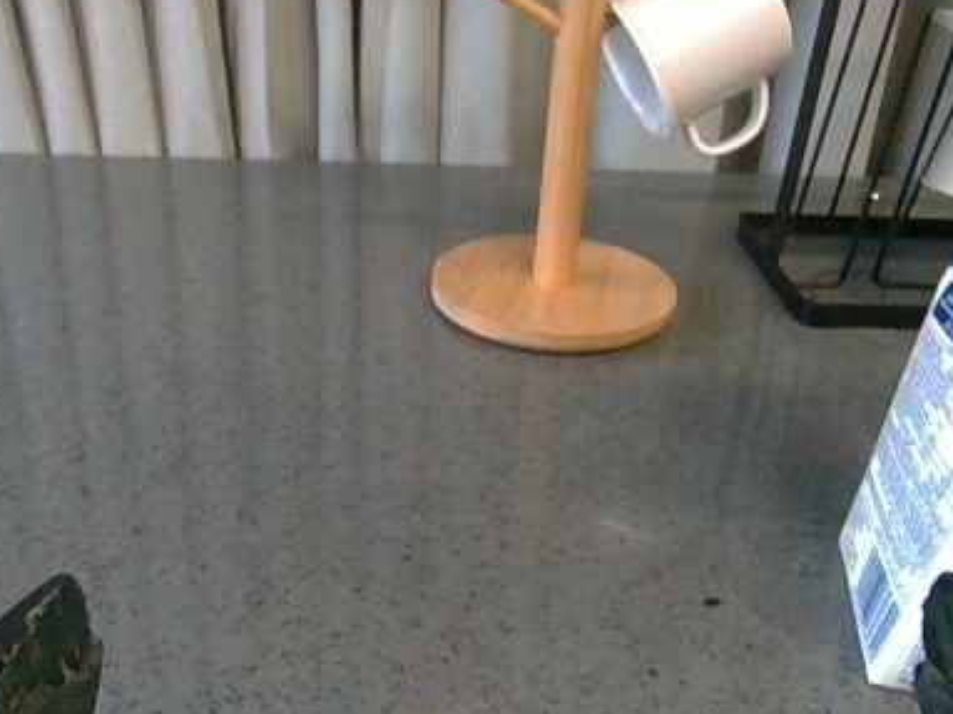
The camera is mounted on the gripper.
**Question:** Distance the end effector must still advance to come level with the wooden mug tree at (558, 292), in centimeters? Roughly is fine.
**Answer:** 39 centimeters

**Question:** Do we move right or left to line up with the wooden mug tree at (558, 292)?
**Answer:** Right

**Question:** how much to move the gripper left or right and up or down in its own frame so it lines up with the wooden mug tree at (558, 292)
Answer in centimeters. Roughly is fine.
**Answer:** Right by 7 centimeters / down by 15 centimeters

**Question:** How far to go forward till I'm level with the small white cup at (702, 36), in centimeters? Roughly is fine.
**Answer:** 38 centimeters

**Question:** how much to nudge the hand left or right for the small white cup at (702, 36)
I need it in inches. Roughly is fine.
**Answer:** Right by 5 inches

